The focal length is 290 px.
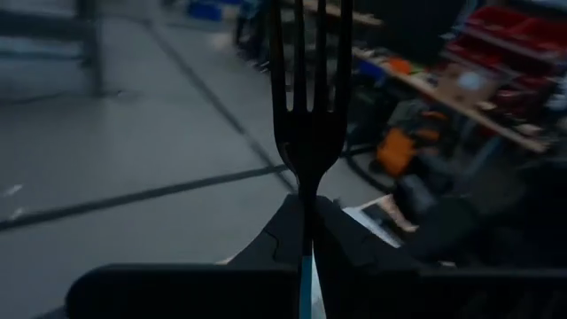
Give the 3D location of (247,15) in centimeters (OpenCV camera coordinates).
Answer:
(-51.2, -199.8, 388.3)

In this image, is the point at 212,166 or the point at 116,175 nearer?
the point at 116,175

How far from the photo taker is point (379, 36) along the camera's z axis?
365.4 centimetres

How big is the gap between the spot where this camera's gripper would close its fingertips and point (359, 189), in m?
2.252

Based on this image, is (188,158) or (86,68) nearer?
(188,158)

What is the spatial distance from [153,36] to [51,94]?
2075mm

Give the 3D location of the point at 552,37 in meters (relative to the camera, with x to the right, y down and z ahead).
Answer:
(2.907, -1.357, 3.096)

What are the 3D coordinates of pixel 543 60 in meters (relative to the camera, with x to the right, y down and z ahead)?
(2.859, -1.125, 3.144)

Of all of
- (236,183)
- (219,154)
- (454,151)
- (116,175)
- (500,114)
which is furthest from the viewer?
(454,151)

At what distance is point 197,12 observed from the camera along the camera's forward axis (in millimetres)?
5184

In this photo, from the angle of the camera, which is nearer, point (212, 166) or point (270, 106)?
point (212, 166)

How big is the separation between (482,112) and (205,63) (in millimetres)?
3004

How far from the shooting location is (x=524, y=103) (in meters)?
2.590

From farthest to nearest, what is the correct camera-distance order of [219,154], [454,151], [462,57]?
1. [462,57]
2. [454,151]
3. [219,154]

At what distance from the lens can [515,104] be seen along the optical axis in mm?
2441

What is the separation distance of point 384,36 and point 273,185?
2.750 m

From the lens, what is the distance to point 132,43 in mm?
3372

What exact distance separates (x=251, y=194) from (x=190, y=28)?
3840 millimetres

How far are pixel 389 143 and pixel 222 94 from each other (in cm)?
172.9

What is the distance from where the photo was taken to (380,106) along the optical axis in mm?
2805

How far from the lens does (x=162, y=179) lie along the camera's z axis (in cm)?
172.7

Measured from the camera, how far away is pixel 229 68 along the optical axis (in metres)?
3.675

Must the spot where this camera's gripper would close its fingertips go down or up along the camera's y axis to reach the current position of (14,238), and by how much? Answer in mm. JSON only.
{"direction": "down", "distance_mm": 301}

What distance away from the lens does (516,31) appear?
129.29 inches

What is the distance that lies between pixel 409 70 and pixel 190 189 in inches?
95.32

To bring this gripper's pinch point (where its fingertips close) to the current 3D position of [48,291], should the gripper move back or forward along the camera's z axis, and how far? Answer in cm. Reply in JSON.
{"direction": "forward", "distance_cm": 95.8}

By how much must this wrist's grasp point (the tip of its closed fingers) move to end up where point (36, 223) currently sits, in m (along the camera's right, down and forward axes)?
(-1.118, 0.255, 1.155)
